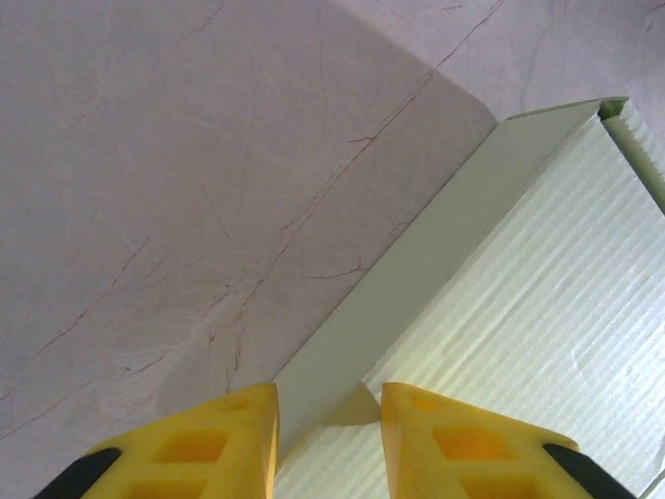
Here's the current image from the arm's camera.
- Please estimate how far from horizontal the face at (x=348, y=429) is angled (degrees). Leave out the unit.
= 6
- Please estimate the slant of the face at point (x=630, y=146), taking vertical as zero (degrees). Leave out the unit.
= 65
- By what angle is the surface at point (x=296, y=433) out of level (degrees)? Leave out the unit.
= 84
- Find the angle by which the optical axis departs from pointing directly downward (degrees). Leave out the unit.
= 19
